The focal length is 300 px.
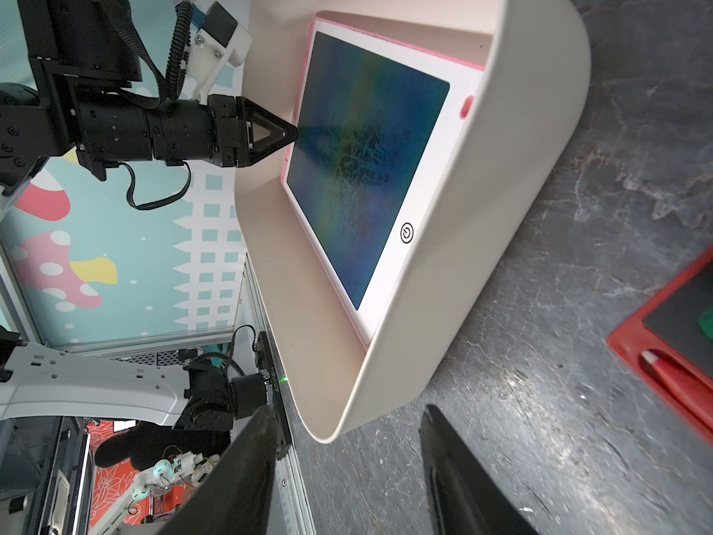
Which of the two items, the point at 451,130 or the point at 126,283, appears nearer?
the point at 451,130

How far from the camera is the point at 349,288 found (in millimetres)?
276

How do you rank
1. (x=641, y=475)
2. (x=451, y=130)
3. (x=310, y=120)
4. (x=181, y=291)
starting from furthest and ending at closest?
(x=181, y=291) → (x=310, y=120) → (x=451, y=130) → (x=641, y=475)

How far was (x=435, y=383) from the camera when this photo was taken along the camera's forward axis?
0.678 ft

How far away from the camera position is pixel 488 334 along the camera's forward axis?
17.2cm

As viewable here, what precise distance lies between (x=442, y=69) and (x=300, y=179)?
228 millimetres

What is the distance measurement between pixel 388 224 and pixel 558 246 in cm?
11.3

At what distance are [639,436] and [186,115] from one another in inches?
15.45

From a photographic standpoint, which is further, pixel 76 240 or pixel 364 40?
pixel 76 240

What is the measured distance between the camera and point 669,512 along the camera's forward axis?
0.370 feet

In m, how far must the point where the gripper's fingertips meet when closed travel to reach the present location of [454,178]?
0.084

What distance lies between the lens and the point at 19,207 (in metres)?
0.470

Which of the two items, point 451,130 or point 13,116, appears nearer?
point 451,130

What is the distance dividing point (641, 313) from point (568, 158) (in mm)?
66

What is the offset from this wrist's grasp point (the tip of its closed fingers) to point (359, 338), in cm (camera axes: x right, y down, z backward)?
(0.4, 0.8, -16.4)

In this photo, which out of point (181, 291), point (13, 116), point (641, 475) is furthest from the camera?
point (181, 291)

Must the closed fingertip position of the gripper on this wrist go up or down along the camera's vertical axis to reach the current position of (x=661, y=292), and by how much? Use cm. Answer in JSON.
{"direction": "up", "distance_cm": 4.0}

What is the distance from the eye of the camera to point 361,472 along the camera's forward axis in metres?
0.290

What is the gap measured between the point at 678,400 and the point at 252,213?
38.5cm

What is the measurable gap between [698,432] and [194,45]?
0.427 meters

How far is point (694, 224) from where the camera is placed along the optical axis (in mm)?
105

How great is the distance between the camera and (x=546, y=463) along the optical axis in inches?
5.84

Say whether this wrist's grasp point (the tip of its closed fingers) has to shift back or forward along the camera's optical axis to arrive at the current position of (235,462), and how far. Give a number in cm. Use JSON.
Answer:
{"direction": "back", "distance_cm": 2.5}

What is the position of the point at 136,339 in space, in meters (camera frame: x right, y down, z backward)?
(-0.558, 0.170, -0.748)

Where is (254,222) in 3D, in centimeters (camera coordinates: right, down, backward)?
(-12.8, -5.2, -36.8)

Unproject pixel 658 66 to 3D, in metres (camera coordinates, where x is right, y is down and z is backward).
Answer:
(0.110, -0.068, -0.110)

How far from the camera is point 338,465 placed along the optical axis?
1.080 feet
